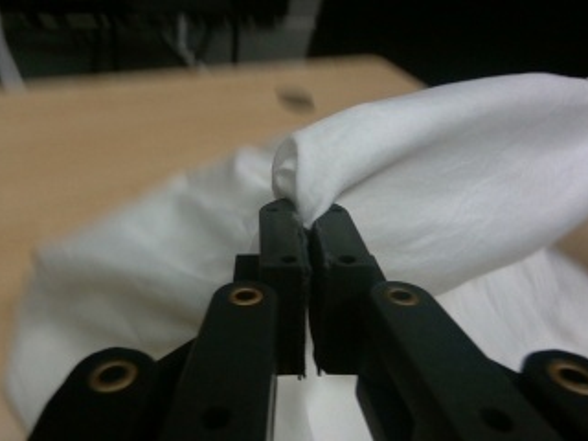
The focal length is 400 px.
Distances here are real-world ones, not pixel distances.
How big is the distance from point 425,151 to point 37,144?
317mm

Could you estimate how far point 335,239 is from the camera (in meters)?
0.090

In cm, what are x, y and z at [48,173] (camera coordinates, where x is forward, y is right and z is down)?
(29.5, -19.1, -3.6)

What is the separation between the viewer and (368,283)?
80 mm

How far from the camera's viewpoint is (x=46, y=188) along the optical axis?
0.928 ft

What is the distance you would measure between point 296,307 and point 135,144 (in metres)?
0.311

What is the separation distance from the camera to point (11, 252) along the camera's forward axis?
23.8cm

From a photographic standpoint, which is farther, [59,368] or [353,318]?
[59,368]

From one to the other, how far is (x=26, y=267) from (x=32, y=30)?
205.5 centimetres

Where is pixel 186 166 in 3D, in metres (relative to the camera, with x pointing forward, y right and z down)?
(0.341, -0.094, -0.047)

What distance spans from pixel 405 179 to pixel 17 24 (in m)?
2.254

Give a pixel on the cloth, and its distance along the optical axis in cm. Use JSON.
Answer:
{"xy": [443, 184], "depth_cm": 14.6}

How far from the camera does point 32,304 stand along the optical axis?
211 mm

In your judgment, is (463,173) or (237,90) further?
(237,90)

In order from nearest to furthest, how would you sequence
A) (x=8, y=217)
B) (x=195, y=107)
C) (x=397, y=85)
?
(x=8, y=217) < (x=195, y=107) < (x=397, y=85)

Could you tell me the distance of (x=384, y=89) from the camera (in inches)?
22.05

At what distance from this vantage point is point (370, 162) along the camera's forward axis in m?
0.120

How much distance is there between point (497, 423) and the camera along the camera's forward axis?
5.1 cm
